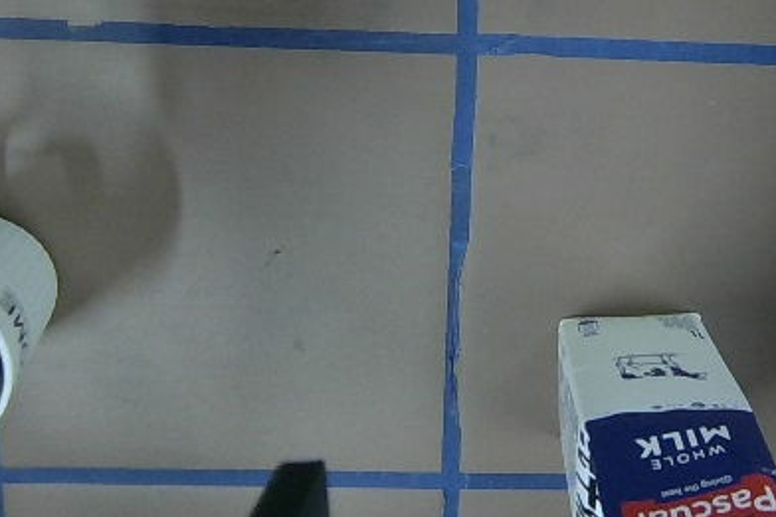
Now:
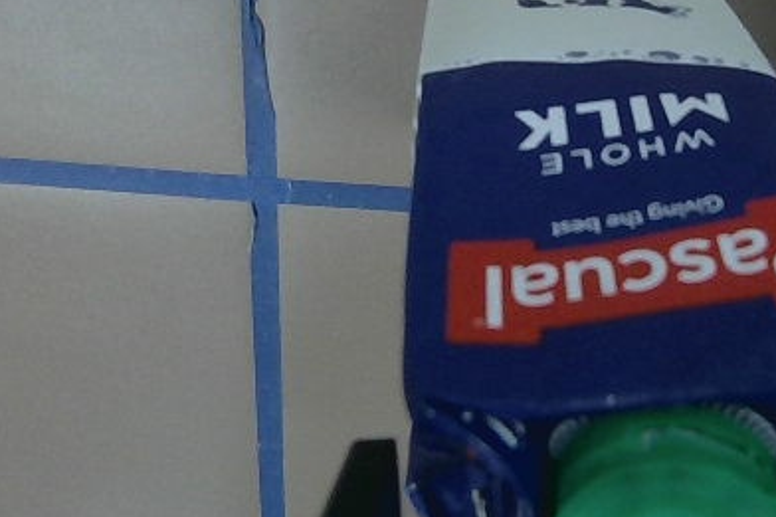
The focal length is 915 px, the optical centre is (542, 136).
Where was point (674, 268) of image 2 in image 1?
[714, 507]
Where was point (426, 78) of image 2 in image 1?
[588, 423]
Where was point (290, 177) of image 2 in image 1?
[467, 472]
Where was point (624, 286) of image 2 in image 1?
[695, 516]
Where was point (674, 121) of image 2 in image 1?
[706, 441]
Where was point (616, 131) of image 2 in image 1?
[682, 447]
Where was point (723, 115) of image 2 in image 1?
[728, 436]
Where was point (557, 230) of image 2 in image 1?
[663, 495]
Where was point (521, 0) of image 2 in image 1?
[622, 374]
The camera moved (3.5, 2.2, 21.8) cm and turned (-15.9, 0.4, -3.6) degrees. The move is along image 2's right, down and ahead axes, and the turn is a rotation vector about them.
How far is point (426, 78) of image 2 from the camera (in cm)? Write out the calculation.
Match in image 1: (588, 423)
Lens distortion: small
Corrected for the turn = (588, 423) rotated by (15.9, -0.4, 3.6) degrees = (570, 162)
Disparity in x = 570 - 426 = 144 px
Pixels from centre = 570 - 542 = 28 px
Depth = (focal length * move right - pixels from centre * move ahead) / disparity = (915 * 3.5 - 28 * 21.8) / 144 = (3202.5 - 610.4) / 144 = 2592.1 / 144 = 18.0 cm
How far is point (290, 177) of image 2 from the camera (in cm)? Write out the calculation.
Match in image 1: (467, 472)
Lens distortion: small
Corrected for the turn = (467, 472) rotated by (15.9, -0.4, 3.6) degrees = (453, 199)
Disparity in x = 453 - 290 = 163 px
Pixels from centre = 453 - 542 = -89 px
Depth = (focal length * move right - pixels from centre * move ahead) / disparity = (915 * 3.5 - (-89) * 21.8) / 163 = (3202.5 - (-1940.2)) / 163 = 5142.7 / 163 = 31.6 cm
